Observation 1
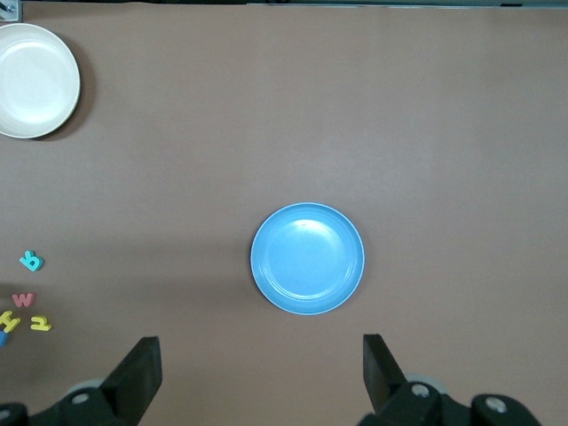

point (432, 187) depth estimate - 61.2 cm
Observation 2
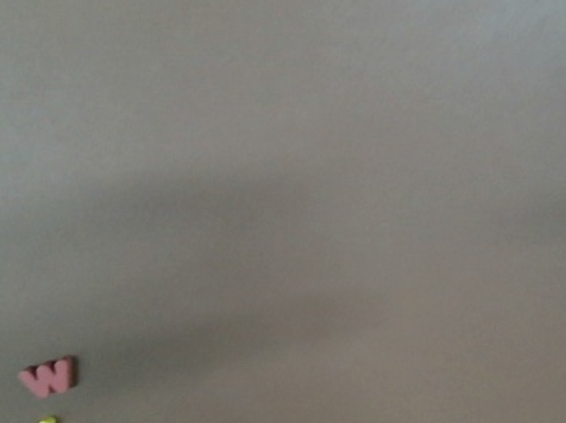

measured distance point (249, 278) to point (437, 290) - 13.5 cm
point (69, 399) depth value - 45.1 cm
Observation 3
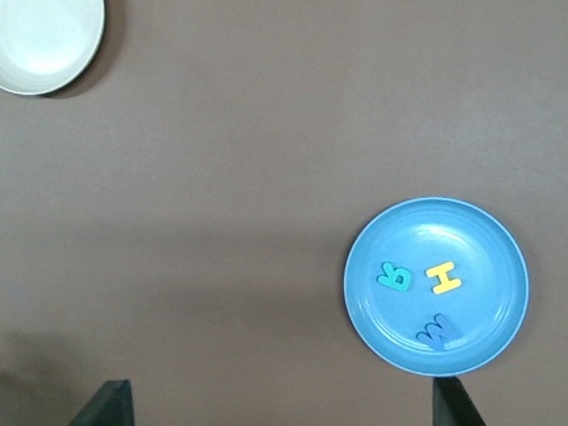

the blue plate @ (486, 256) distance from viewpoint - 54.7 cm
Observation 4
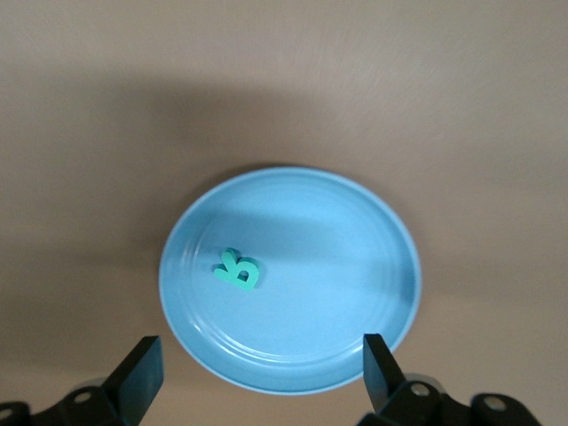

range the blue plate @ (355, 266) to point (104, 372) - 25.3 cm
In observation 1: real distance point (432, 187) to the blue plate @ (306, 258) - 25.9 cm
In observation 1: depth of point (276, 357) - 62.9 cm
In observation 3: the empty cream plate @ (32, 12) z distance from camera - 66.5 cm
